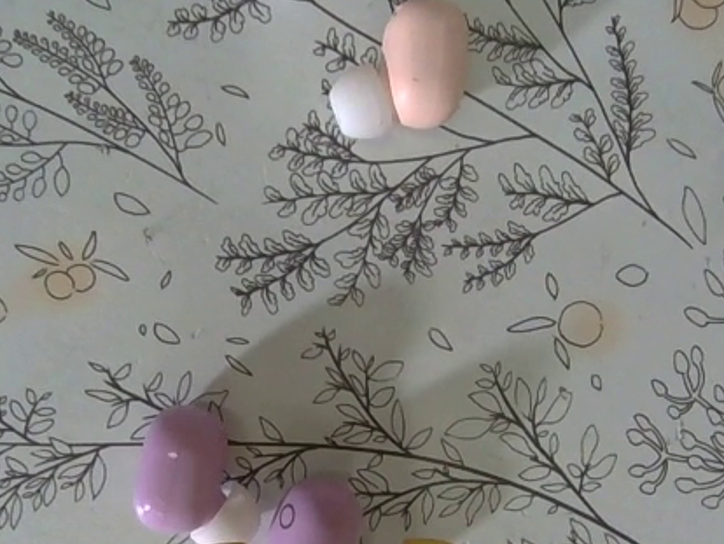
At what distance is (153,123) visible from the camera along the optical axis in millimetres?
120

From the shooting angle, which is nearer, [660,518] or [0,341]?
[0,341]

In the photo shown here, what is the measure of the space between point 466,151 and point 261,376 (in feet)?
0.184

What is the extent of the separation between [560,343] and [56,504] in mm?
98

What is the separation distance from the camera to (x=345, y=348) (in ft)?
0.412

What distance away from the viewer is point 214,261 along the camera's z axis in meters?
0.122

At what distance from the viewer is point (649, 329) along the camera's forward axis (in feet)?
0.445

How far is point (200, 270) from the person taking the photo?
12.1 cm

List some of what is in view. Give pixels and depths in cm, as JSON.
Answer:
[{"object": "table", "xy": [595, 336], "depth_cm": 13.4}]

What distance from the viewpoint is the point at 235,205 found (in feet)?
0.402

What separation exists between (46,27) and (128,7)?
0.015 meters

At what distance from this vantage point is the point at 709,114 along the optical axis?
0.453 feet

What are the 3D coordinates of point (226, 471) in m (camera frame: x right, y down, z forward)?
(-0.025, 0.036, 0.122)

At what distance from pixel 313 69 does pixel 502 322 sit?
5.8 cm

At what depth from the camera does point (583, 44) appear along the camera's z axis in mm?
134

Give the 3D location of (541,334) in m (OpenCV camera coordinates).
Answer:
(0.034, 0.012, 0.132)
